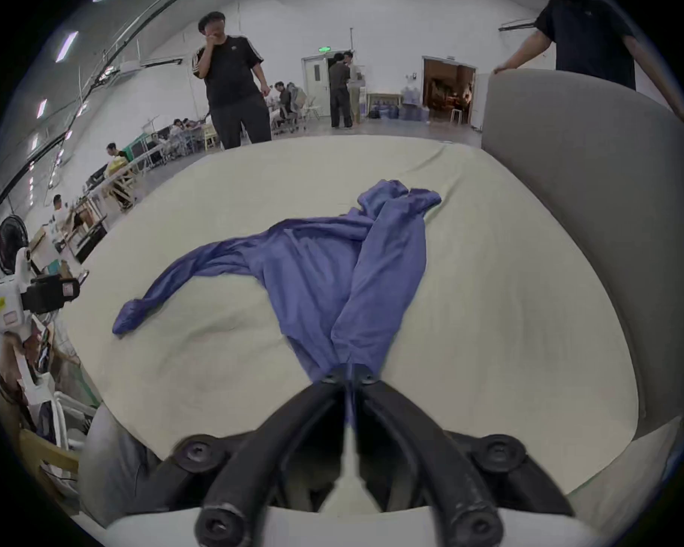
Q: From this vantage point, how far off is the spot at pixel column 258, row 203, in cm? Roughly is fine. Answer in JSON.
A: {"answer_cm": 55}
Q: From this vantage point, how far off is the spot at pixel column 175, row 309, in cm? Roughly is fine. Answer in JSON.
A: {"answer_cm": 32}
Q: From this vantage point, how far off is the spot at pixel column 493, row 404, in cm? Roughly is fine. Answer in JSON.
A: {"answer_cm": 18}
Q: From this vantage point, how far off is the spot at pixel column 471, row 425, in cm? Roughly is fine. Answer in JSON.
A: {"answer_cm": 17}
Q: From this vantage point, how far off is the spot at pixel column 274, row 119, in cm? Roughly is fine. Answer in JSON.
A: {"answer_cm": 366}
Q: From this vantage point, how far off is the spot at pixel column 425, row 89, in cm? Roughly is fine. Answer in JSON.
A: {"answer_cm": 454}
